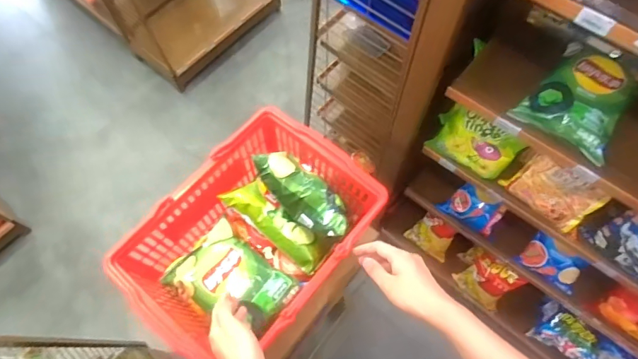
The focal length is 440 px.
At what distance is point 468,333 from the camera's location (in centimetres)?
49.7

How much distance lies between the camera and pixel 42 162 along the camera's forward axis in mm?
1876

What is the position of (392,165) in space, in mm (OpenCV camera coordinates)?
(190, -37, 1131)

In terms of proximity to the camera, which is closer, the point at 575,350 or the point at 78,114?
the point at 575,350

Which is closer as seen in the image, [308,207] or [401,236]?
[308,207]

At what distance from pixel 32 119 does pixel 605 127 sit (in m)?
2.080

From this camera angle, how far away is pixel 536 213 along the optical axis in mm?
994

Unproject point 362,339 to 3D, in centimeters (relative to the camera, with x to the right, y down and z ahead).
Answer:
(16.6, 61.1, 167.5)

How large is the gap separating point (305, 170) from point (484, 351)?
43.5 cm

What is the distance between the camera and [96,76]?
81.25 inches

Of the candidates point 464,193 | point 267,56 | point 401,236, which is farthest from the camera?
point 267,56

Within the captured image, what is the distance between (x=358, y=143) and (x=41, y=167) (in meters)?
1.443

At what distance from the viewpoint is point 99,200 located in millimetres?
1899

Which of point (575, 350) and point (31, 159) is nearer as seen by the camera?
point (575, 350)

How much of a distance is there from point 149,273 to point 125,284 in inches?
3.89

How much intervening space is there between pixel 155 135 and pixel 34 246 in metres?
0.681

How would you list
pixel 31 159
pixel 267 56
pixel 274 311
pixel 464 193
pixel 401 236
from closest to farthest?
pixel 274 311 → pixel 464 193 → pixel 401 236 → pixel 31 159 → pixel 267 56

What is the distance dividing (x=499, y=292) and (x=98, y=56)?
78.94 inches

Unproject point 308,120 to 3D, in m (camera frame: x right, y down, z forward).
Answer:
(-0.031, -0.179, 1.328)

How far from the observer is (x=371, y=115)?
108.0 centimetres

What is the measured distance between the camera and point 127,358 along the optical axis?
1.240 m

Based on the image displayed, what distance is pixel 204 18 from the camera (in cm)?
207.6

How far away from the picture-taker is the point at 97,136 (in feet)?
6.525
